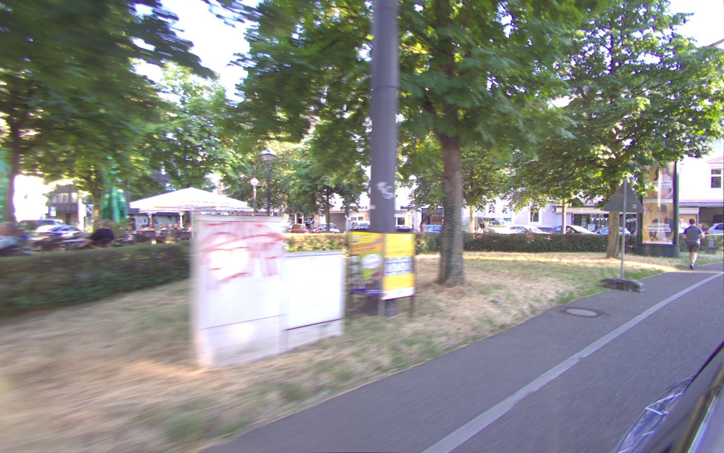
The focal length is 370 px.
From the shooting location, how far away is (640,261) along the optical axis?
12.7 meters

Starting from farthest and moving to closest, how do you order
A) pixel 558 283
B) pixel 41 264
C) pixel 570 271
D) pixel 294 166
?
1. pixel 294 166
2. pixel 570 271
3. pixel 558 283
4. pixel 41 264

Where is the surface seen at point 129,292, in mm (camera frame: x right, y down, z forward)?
(-4086, 1215, 6725)

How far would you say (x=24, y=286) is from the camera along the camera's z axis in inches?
211

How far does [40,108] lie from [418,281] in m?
9.46

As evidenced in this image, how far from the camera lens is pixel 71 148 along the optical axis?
39.4 ft

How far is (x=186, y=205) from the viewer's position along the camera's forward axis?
19882mm

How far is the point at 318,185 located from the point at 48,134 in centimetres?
1378

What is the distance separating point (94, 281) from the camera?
6.33m

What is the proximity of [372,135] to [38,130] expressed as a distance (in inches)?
377

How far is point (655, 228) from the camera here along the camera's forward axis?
52.5 feet

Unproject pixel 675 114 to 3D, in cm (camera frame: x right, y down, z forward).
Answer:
(1125, -365, 1322)

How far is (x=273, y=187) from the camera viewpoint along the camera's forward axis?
32.0m

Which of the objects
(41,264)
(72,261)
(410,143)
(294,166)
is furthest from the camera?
(294,166)

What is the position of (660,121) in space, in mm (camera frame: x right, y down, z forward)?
(9413, -2995, 11631)

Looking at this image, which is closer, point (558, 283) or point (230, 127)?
point (230, 127)

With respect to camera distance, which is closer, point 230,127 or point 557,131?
point 230,127

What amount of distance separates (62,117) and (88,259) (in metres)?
4.38

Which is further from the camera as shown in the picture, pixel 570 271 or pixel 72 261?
pixel 570 271

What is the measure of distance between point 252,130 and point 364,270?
283 cm

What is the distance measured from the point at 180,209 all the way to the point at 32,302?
62.8 feet

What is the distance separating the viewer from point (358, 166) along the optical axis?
24.8m

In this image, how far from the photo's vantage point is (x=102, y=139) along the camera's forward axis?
1101cm
